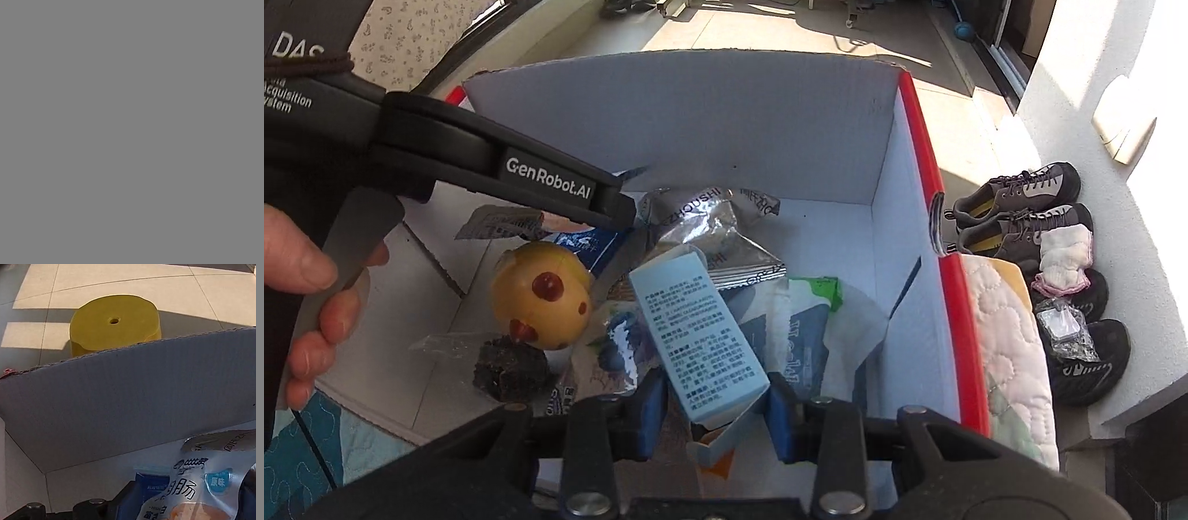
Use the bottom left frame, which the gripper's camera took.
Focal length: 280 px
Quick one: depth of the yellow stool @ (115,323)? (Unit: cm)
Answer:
62.4
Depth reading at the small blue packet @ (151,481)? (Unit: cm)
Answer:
19.6
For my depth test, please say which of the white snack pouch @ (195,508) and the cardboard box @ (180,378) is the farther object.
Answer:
cardboard box
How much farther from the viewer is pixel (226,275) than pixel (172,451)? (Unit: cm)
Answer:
89.6
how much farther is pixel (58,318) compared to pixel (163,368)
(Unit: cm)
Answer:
83.2
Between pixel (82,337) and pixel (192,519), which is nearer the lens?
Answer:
pixel (192,519)
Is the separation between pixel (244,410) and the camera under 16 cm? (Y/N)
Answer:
N
